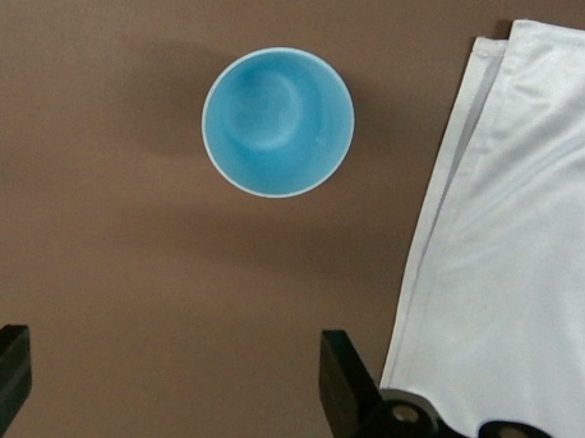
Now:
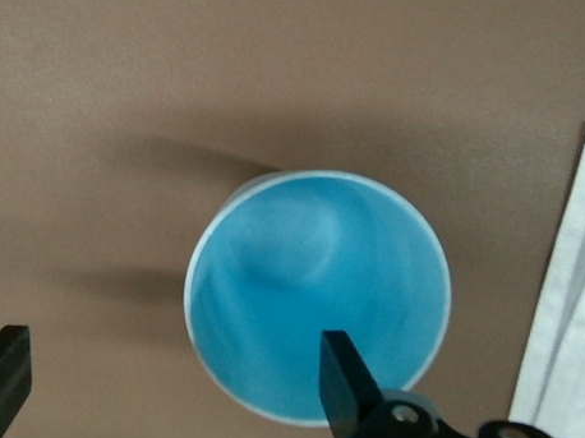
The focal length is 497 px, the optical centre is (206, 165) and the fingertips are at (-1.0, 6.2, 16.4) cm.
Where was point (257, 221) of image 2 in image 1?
[246, 98]
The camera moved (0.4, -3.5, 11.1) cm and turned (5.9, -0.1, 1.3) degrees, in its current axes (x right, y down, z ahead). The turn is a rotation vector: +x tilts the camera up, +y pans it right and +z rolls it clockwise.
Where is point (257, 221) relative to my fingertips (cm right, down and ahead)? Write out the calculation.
Same point in image 1: (246, 98)
Lens distortion: small
Without the rotation = (246, 98) rotated by (-5.9, 0.1, -1.3) degrees = (246, 149)
Parallax in y = 149 - 221 = -72 px
Pixels from centre = 149 - 165 = -16 px
Depth = (focal length * move down - pixels from centre * move ahead) / parallax = (497 * (-3.5) - (-16) * 11.1) / (-72) = (-1739.5 - (-177.6)) / (-72) = -1561.9 / (-72) = 21.7 cm
Right of the camera = (x - centre x) * depth / focal length = (257 - 206) * 21.7 / 497 = 2.2 cm
Down from the camera = (y - centre y) * depth / focal length = (221 - 165) * 21.7 / 497 = 2.4 cm
From the fingertips = (right, down, depth) - fingertips = (2.2, 2.4, 21.7) - (-1.0, 6.2, 16.4) = (3.2, -3.8, 5.3) cm
Between the fingers? no
